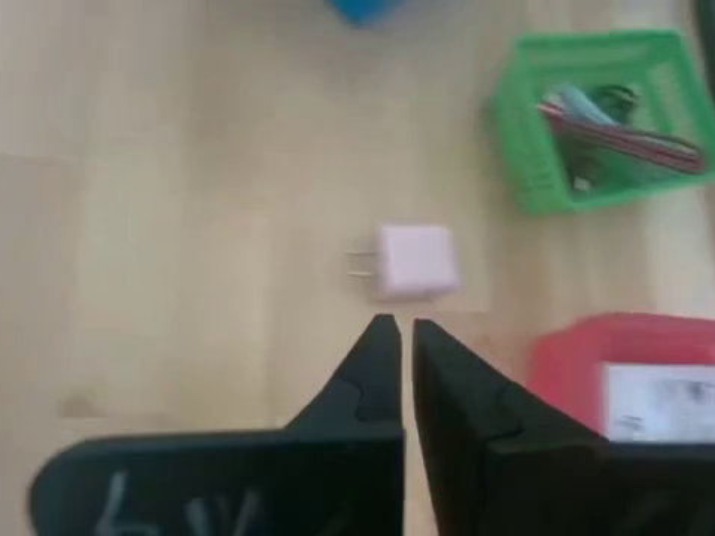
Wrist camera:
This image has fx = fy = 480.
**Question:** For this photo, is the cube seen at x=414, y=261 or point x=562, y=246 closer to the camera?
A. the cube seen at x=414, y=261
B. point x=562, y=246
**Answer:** A

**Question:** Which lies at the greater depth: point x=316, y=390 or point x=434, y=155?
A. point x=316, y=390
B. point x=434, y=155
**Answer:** B

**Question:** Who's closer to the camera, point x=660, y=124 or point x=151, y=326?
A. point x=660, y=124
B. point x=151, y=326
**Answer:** B

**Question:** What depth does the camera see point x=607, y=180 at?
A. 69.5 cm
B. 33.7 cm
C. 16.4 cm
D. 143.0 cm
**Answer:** B

